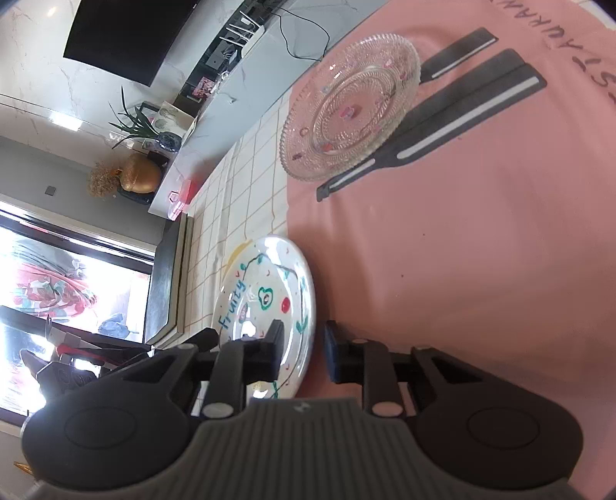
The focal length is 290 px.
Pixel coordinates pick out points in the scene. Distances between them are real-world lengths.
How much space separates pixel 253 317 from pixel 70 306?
2.82 metres

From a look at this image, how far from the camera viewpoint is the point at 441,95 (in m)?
0.13

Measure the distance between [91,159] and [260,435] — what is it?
260.2 cm

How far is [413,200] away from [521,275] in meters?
0.07

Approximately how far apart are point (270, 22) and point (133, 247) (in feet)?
6.48

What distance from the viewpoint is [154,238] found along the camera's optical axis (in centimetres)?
229.3

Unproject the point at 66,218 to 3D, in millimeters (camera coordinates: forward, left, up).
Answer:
(1750, 1946, 329)

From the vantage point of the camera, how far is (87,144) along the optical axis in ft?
5.39

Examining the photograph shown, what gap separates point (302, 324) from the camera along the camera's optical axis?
0.494 ft

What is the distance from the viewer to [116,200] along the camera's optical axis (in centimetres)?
206.3

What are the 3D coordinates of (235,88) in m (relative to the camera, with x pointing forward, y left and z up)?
(1.281, 0.357, 0.882)

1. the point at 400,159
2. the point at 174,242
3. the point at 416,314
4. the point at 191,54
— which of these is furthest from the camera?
the point at 191,54

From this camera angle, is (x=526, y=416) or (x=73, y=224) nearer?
(x=526, y=416)

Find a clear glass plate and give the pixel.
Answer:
[350, 108]

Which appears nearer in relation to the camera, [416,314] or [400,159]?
[416,314]

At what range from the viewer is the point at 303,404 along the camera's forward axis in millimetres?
58

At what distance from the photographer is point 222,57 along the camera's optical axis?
1300mm

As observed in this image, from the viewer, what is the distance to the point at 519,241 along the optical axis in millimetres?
89
